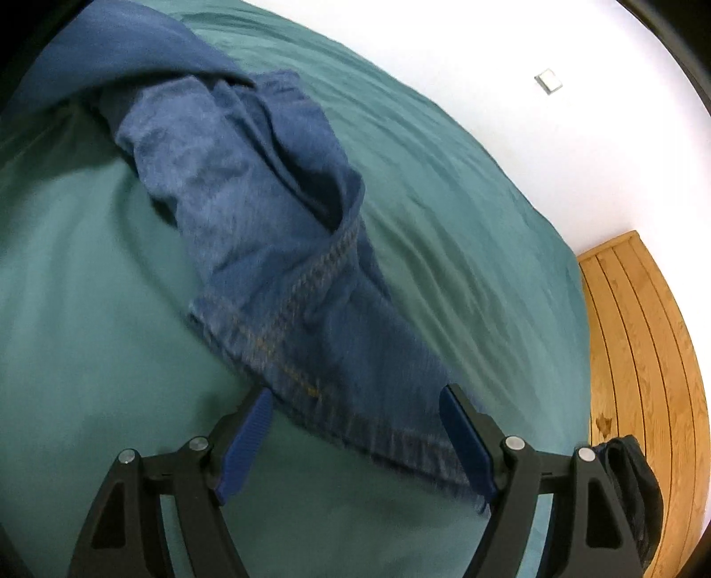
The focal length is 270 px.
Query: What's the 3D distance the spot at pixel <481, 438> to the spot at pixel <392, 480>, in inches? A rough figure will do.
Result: 3 in
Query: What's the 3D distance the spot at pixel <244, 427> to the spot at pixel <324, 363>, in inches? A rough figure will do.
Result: 2 in
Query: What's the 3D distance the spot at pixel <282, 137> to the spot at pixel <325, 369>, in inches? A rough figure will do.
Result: 6 in
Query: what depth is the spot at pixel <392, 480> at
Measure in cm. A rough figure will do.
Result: 13 cm
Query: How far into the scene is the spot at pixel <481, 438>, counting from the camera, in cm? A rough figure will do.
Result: 7 cm
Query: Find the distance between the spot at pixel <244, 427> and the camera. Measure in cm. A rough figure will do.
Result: 8 cm
